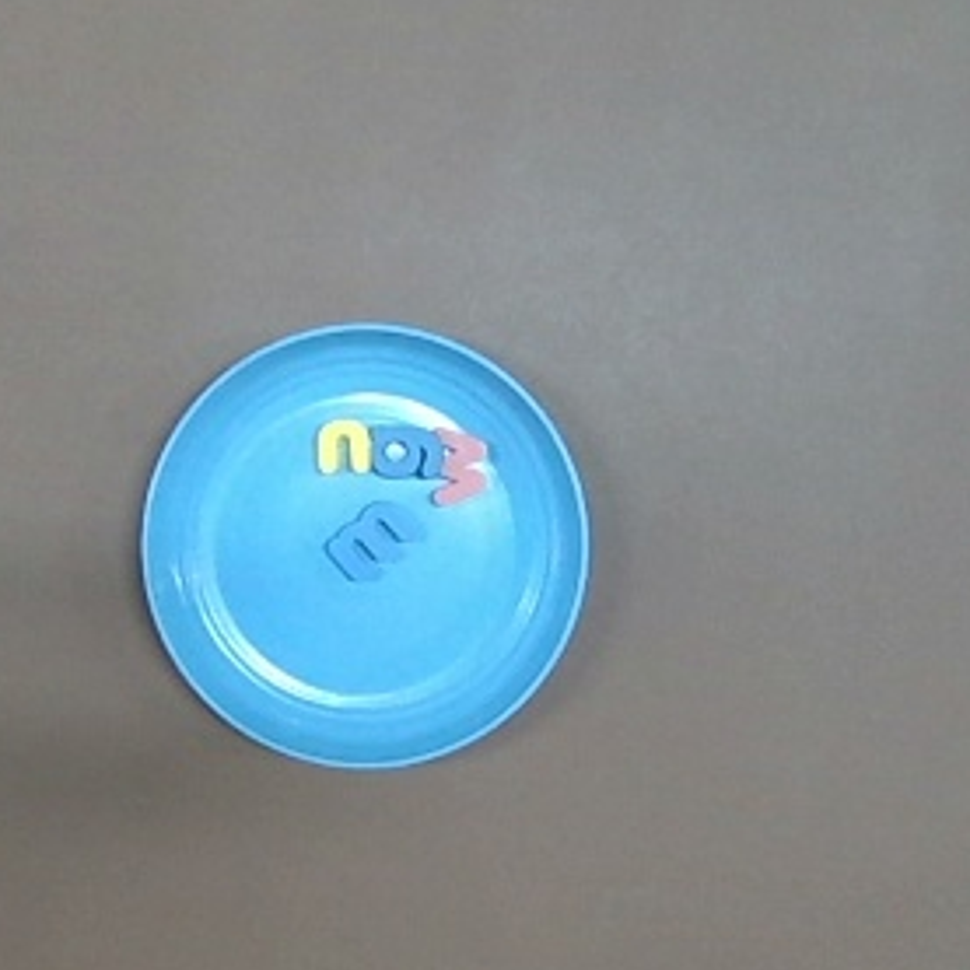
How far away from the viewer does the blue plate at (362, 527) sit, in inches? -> 24.3in
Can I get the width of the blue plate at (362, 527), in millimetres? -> 196mm
